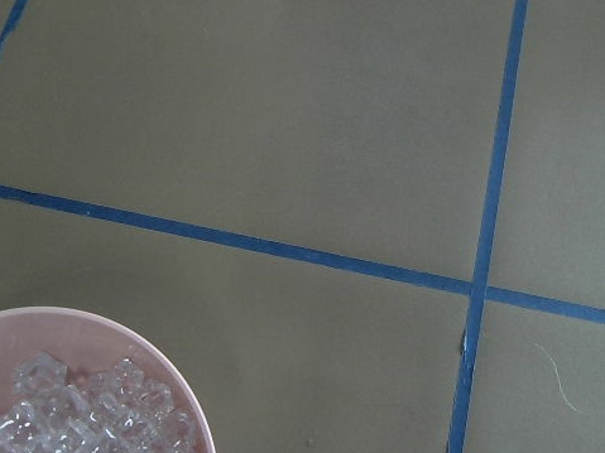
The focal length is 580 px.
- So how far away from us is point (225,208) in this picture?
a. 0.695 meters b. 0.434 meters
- b
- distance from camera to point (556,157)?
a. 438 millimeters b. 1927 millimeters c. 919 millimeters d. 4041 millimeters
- a
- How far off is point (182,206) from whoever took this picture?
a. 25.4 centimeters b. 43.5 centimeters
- b
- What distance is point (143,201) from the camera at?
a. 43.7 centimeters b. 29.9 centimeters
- a
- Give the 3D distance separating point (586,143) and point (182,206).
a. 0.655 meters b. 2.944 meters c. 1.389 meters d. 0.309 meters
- d
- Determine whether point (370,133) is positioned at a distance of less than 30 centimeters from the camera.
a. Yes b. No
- b
